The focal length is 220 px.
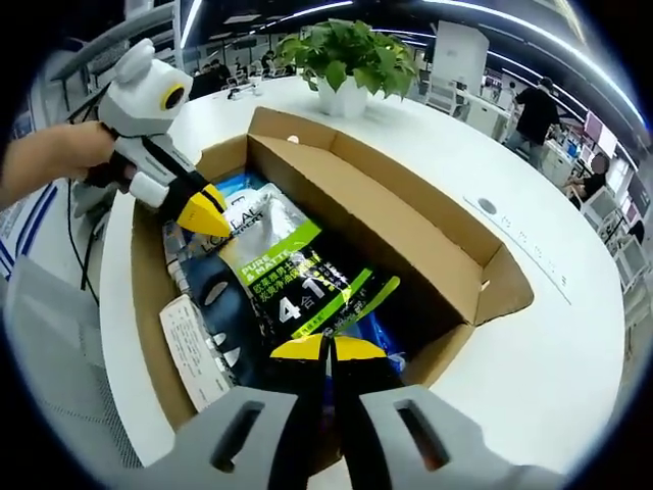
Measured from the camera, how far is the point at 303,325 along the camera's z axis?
4.99 inches

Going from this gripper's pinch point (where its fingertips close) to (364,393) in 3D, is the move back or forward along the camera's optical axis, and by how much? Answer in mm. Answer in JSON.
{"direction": "back", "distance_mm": 68}

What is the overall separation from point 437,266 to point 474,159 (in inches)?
18.76

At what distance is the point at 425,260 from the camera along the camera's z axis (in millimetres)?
128

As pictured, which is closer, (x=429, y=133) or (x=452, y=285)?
(x=452, y=285)

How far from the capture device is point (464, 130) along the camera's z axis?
0.60 m

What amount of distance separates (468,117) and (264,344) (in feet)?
10.39

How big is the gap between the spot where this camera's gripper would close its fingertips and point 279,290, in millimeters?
50

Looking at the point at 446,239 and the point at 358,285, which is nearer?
the point at 358,285

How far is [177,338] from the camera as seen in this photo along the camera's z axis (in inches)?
3.95

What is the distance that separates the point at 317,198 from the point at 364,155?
0.17m

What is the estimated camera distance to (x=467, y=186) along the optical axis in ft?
1.09

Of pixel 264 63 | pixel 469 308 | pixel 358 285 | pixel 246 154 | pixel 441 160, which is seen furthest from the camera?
pixel 264 63

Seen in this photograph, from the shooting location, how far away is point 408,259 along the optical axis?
0.377 ft

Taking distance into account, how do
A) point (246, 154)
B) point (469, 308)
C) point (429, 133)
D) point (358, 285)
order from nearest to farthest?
point (469, 308), point (358, 285), point (246, 154), point (429, 133)

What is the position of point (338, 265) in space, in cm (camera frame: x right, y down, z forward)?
(0.8, 1.7, 14.9)

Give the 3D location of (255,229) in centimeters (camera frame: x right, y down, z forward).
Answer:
(-6.1, -1.1, 17.8)

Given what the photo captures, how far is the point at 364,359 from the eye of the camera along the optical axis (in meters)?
0.08

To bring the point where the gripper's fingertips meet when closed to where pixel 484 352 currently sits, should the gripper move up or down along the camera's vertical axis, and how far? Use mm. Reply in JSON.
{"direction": "down", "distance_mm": 55}

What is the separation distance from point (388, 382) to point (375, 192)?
0.674 ft

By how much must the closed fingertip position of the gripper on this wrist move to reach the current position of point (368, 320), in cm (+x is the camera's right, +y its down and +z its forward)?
(1.7, -0.1, 1.2)

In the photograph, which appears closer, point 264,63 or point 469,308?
point 469,308

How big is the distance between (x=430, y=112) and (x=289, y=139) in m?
0.73

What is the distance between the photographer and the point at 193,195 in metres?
0.14

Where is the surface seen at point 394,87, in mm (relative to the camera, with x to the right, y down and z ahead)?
(171, -393, 426)

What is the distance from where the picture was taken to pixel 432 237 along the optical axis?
190 millimetres

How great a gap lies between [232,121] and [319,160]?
1.603ft
